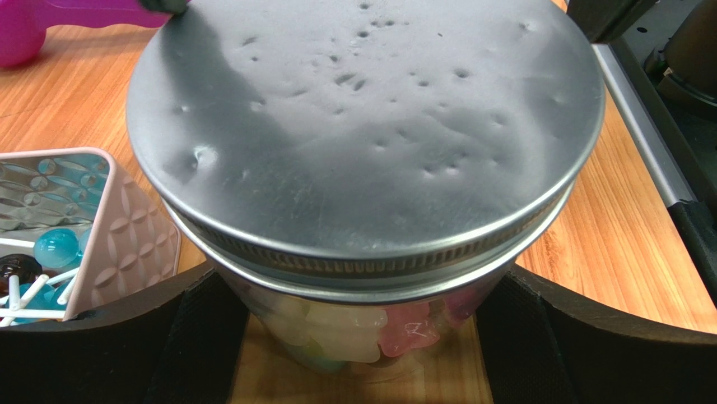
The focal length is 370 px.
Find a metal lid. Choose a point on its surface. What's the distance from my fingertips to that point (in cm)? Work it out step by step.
Where the fingertips would meet: pixel (361, 252), depth: about 14.9 cm
Metal lid: pixel (371, 127), depth: about 5.7 cm
Forward = object depth - fingertip depth = 5.7 - 14.9 = -9.2 cm
Right of the fingertips: about 0.2 cm
Down from the fingertips: about -3.1 cm
Total distance = sqrt(forward^2 + right^2 + down^2) = sqrt((-9.2)^2 + 0.2^2 + (-3.1)^2) = 9.7 cm
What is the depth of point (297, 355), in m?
0.11
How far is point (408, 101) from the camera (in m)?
0.06
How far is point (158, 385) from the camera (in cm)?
8.2
